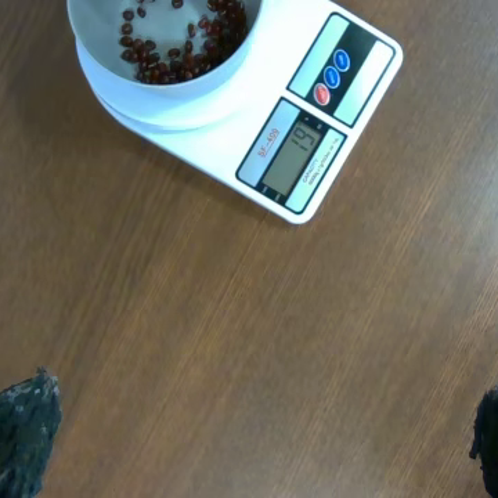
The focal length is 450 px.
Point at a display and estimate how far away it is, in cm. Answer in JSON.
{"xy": [296, 151], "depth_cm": 32.2}
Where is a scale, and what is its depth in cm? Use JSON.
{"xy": [266, 132], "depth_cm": 32.1}
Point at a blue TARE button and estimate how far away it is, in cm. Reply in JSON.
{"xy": [343, 60], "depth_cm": 32.5}
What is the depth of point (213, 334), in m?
0.334
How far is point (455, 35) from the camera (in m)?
0.341
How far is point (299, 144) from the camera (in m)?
0.323
